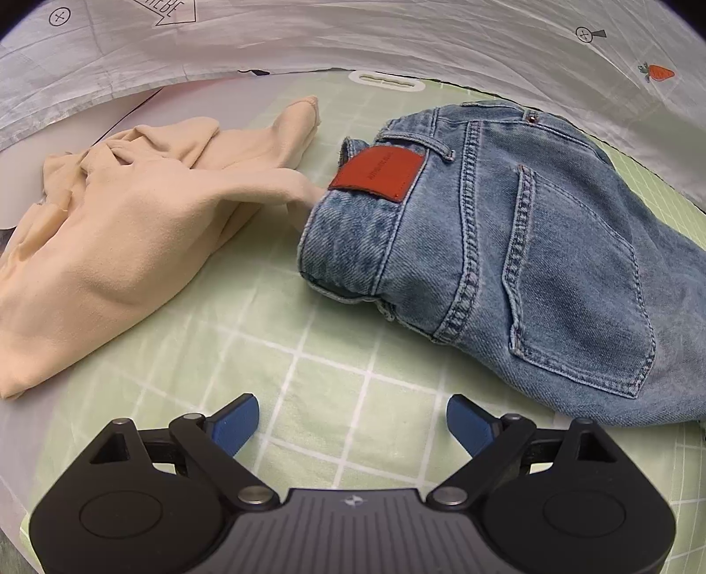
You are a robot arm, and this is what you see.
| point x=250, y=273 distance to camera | 187 mm. |
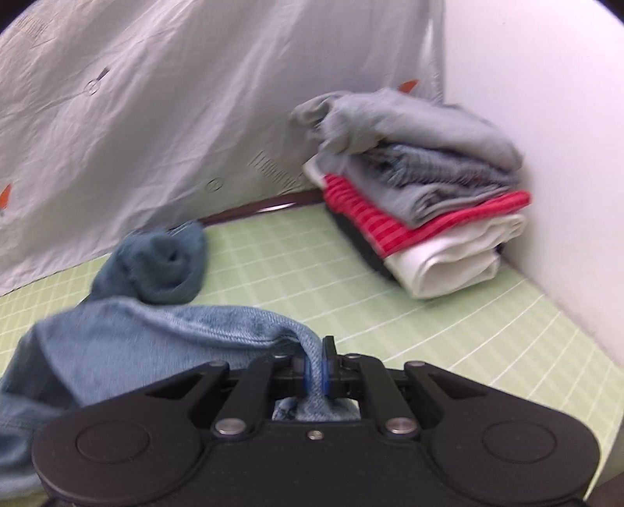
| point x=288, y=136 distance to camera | 474 mm. |
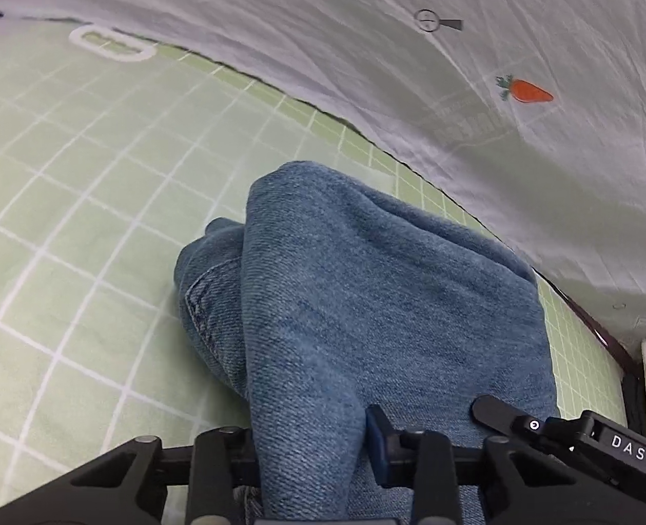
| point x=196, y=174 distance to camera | 254 mm. |
